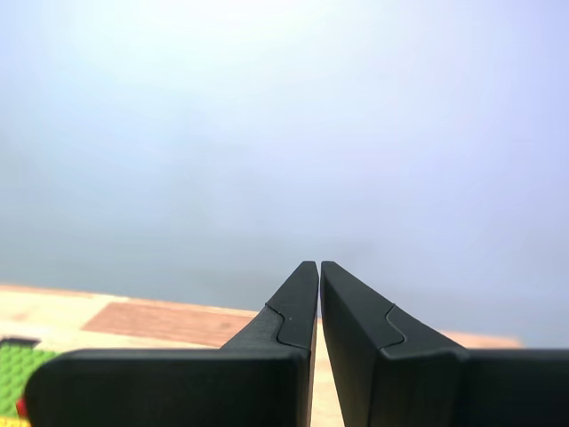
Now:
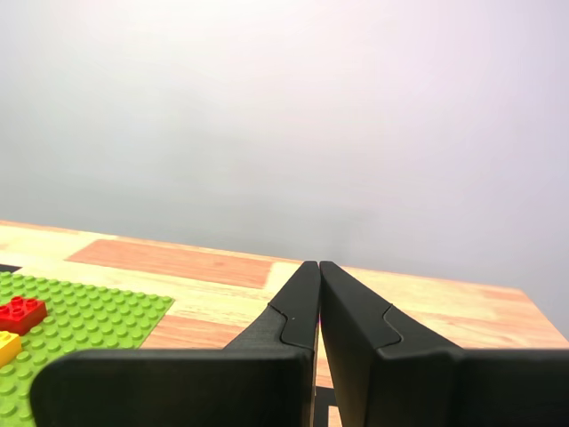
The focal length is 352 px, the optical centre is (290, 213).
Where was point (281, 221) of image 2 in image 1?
[285, 256]
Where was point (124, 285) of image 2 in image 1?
hidden
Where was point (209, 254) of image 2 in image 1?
[216, 314]
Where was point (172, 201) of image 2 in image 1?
[179, 242]
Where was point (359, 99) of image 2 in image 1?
[355, 138]
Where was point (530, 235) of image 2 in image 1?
[531, 261]
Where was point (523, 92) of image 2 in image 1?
[513, 125]
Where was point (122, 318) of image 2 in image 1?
hidden
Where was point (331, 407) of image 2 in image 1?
out of view
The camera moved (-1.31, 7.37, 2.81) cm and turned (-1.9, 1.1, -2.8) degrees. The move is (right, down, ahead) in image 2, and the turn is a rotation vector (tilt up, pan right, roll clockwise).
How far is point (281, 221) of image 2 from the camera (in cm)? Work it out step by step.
Match in image 1: (285, 256)
Lens distortion: small
Corrected for the turn = (285, 256) rotated by (1.9, -1.1, 2.8) degrees = (276, 244)
Parallax in y = 244 - 221 = 23 px
Pixels from centre = 244 - 213 = 31 px
Depth = (focal length · move down - pixels from centre · move ahead) / parallax = (352 · 7.37 - 31 · 2.81) / 23 = (2594.24 - 87.11) / 23 = 2507.13 / 23 = 109.0 cm
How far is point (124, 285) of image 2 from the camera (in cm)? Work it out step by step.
Match in image 1: hidden, so can't triangulate
Estimated depth ≈ 44.0 cm
